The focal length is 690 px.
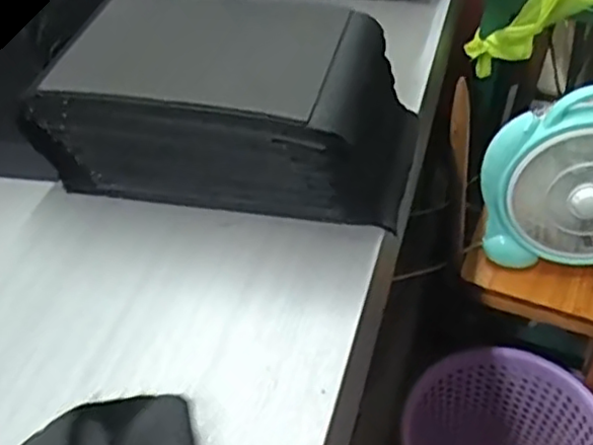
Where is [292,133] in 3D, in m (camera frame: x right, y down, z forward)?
(-0.003, -0.065, 0.502)

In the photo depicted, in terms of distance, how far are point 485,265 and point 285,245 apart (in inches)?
17.06

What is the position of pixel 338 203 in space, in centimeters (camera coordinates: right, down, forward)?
(3.3, -1.5, 54.6)

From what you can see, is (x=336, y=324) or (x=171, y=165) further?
(x=171, y=165)

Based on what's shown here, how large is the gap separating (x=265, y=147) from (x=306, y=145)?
0.114 feet

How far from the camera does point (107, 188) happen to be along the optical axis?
1.989ft

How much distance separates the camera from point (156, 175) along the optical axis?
58.5cm

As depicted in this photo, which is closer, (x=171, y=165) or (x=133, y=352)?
(x=133, y=352)

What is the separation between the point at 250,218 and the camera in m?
0.581

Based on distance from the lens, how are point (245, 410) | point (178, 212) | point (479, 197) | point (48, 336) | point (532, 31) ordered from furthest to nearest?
point (479, 197) > point (532, 31) > point (178, 212) > point (48, 336) > point (245, 410)

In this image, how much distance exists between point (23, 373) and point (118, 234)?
0.449 ft

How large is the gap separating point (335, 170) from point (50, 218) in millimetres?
263

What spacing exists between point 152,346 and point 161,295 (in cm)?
4.5

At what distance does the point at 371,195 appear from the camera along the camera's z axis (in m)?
0.533

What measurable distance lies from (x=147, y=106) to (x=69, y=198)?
0.150 meters

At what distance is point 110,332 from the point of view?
52.5cm

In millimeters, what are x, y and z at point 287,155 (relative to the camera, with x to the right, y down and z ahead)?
(-7, -50, 519)

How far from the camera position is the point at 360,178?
51.8 centimetres

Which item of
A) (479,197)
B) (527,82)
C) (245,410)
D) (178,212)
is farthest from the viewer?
(527,82)

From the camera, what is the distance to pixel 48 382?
498 mm

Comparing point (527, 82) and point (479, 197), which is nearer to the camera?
point (479, 197)

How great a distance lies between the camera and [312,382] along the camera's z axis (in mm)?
479

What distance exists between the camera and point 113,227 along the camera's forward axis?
593mm
